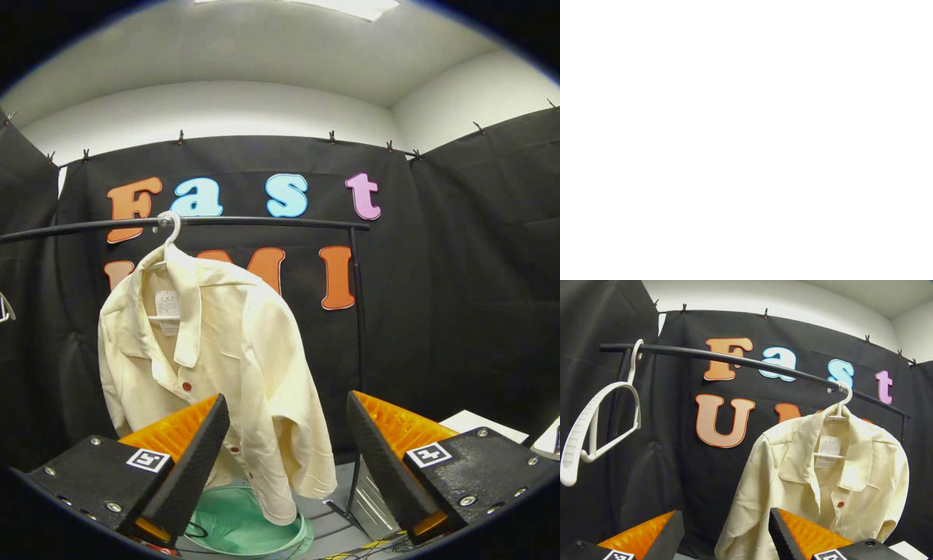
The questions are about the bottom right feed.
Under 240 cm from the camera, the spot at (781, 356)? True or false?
true

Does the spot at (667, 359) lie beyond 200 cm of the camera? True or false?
false

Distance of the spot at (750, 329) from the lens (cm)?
Roughly 106.8 cm from the viewpoint.

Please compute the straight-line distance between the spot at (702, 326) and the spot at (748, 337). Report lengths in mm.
About 316 mm, straight-line.

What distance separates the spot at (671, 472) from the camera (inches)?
Estimated at 38.5 in.

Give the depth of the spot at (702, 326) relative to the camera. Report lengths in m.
Approximately 1.047 m.

